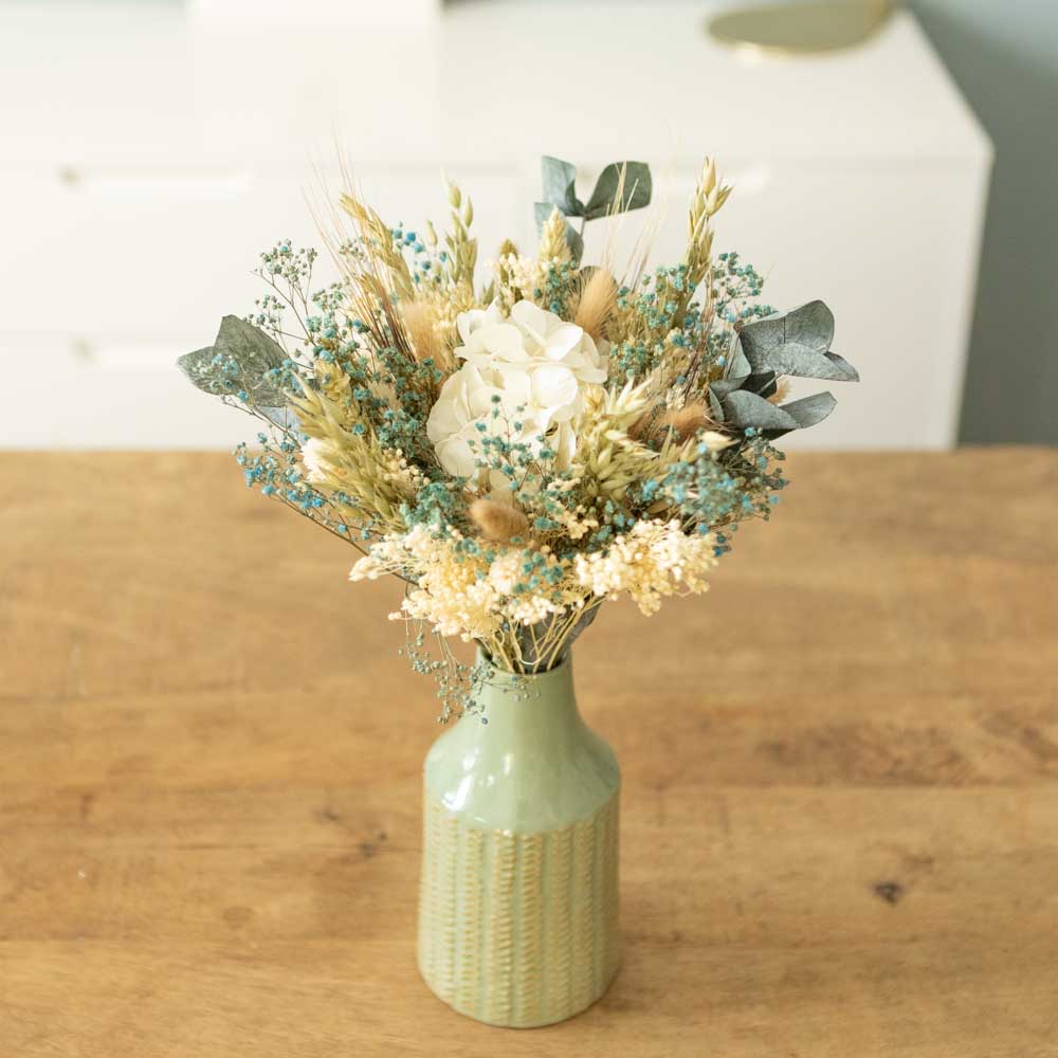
How long is the green ceramic vase, as best you can tell? Tell me briefly. Answer: Judging from the image, the green ceramic vase is about 16.7 cm long.
How much jaw opening does the green ceramic vase require? Tell me briefly. Answer: The width across the green ceramic vase works out to 9.1 cm.
What does the dried flower bouquet measure across? Tell me briefly. Answer: The dried flower bouquet is approximately 27.3 cm in width.
Sanity check: how long is the drawer handle at pixel (153, 182) really? Tell me briefly. Answer: The longest visible dimension of the drawer handle at pixel (153, 182) is 18.4 cm.
